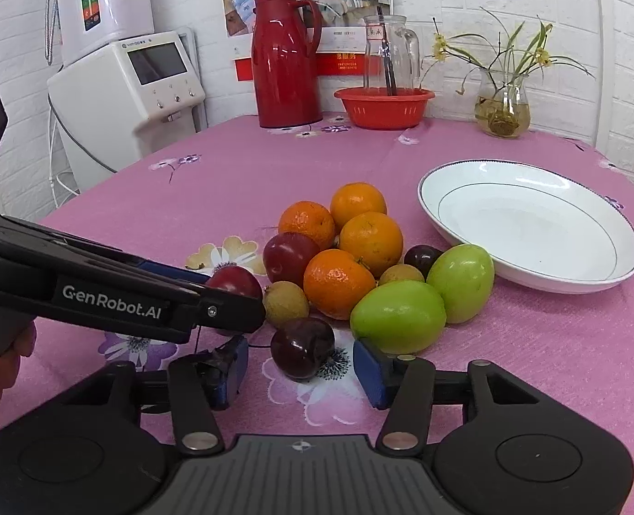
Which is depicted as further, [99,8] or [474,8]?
[99,8]

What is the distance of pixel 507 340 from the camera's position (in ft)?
0.556

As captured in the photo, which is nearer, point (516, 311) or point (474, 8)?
point (516, 311)

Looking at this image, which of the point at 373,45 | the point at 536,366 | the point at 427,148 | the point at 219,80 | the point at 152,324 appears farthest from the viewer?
the point at 219,80

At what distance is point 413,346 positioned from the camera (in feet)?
0.522

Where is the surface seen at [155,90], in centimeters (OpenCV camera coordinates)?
(-36.8, -38.6, 65.2)

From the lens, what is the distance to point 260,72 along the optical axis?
61.2 cm

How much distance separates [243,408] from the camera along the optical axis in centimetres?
15.3

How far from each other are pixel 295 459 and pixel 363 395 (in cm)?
11.3

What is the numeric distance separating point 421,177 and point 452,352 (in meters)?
0.247

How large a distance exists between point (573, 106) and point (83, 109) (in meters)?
1.157

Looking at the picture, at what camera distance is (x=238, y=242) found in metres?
0.277

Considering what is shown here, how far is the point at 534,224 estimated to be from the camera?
0.257 meters

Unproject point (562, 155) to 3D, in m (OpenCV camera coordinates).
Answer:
(0.400, -0.165, 0.431)

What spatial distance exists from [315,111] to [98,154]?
600 millimetres

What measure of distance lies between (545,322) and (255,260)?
0.684ft

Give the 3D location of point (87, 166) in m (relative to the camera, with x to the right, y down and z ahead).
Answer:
(-0.668, -0.270, 0.808)

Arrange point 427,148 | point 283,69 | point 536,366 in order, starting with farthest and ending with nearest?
point 283,69, point 427,148, point 536,366

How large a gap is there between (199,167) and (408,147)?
0.310 metres

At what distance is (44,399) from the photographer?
0.491 ft

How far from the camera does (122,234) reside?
32.1 centimetres

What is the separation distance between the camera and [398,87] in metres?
0.548

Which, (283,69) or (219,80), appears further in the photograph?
(219,80)
